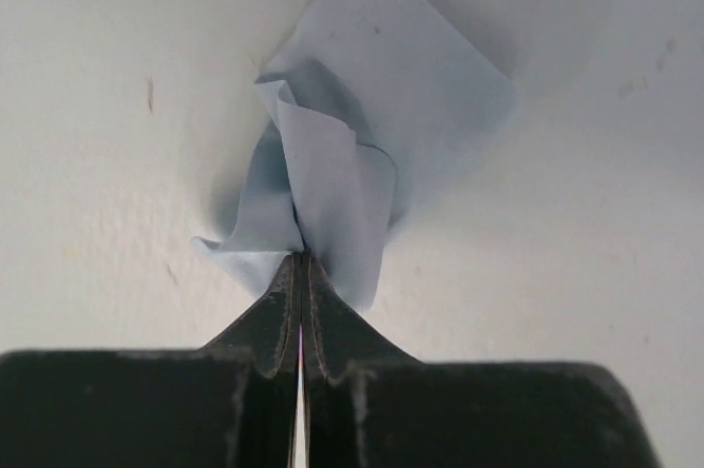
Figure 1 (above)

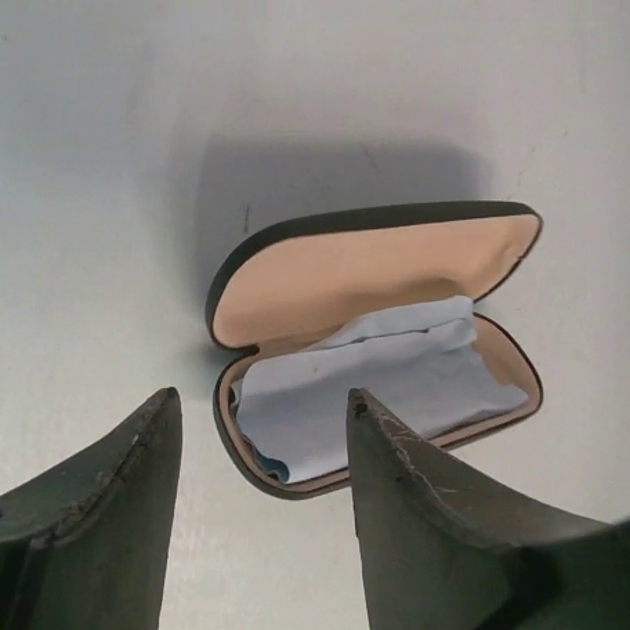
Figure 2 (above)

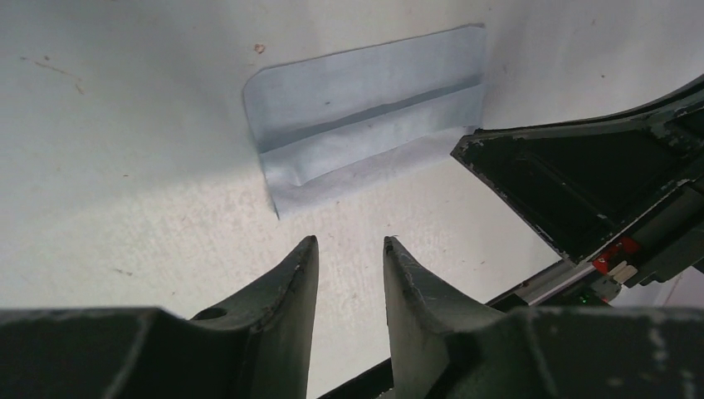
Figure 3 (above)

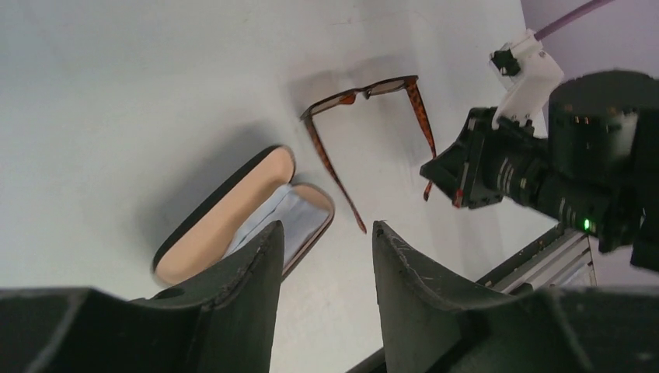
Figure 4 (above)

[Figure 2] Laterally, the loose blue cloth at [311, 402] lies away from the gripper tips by 2 cm right.
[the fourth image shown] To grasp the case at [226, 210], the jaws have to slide left.
